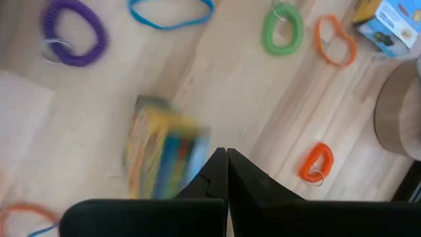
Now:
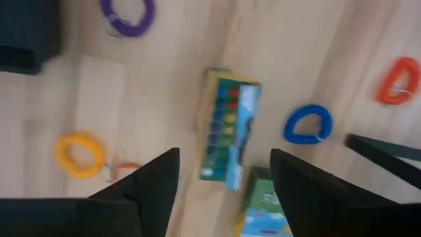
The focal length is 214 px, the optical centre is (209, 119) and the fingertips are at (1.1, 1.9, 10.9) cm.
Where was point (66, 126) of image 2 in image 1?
out of view
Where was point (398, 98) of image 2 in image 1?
[314, 177]
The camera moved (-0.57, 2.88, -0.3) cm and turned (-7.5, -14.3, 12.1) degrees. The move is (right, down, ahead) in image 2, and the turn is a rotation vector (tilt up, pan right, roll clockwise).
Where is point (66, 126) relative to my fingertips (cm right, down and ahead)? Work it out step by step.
In image 1: out of view, so can't triangulate
Estimated depth ≈ 22.6 cm
Right of the camera ≈ -15.3 cm
Down from the camera ≈ 0.8 cm
From the fingertips = (right, down, depth) - fingertips = (-15.3, 0.8, 22.6) - (1.1, 1.9, 10.9) = (-16.4, -1.1, 11.7) cm
Between the fingers? no
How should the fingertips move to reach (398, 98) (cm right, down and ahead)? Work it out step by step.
In image 1: (314, 177)
Lens distortion: small
Without the rotation = (314, 177) rotated by (7.5, 14.3, -12.1) degrees = (397, 123)
Disparity in y = 123 - 98 = 25 px
Pixels from centre = 123 - 119 = 4 px
Depth = (focal length · move down - pixels from centre · move ahead) / disparity = (214 · 2.88 - 4 · (-0.3)) / 25 = (616.32 - (-1.2)) / 25 = 617.52 / 25 = 24.7 cm
Right of the camera ≈ 22.3 cm
Down from the camera ≈ -2.4 cm
From the fingertips = (right, down, depth) - fingertips = (22.3, -2.4, 24.7) - (1.1, 1.9, 10.9) = (21.2, -4.3, 13.8) cm
Between the fingers? no
